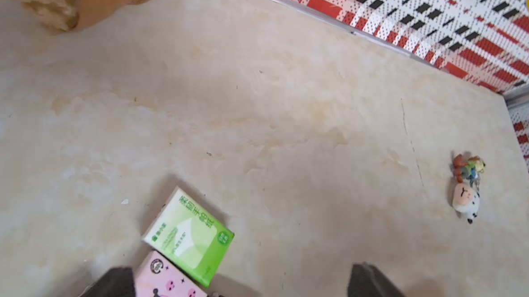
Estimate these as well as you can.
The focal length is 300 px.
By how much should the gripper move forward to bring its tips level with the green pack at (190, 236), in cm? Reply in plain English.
Along where the gripper points, the separation between its tips and the green pack at (190, 236) is 14.0 cm.
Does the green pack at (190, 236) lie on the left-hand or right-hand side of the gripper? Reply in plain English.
Relative to the gripper, the green pack at (190, 236) is on the left.
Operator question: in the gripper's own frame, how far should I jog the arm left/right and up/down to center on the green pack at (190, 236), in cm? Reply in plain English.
To line the gripper up with the green pack at (190, 236) in its own frame, it should move 4.6 cm to the left and 13.7 cm down.
